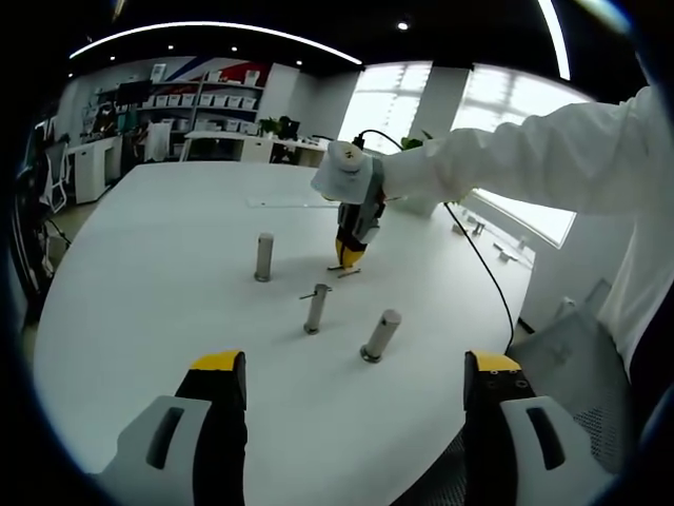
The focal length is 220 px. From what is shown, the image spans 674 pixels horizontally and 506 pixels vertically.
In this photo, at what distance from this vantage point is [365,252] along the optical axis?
45.5 cm

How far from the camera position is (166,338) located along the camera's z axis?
0.160m

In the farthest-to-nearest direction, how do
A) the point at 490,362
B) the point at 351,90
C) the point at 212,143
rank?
the point at 351,90 > the point at 212,143 > the point at 490,362

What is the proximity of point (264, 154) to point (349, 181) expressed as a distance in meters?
2.930

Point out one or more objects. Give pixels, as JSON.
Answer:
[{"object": "white sleeve", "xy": [549, 157]}]

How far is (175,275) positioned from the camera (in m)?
0.234

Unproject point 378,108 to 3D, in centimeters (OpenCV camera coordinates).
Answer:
(48.8, -261.4, 327.2)

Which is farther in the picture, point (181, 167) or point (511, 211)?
point (511, 211)

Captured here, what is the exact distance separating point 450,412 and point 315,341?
17.6 centimetres

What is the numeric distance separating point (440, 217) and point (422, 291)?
76.8cm

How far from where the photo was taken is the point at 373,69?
3.221m

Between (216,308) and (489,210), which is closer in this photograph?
(216,308)

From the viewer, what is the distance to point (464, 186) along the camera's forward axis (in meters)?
0.243

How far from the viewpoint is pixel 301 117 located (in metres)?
4.789

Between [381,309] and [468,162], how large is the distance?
0.229 meters

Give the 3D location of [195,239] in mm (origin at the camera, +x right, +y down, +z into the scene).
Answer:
(-267, -30, 315)

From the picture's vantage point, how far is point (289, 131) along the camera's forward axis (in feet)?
10.758

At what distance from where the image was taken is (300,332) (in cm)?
23.7
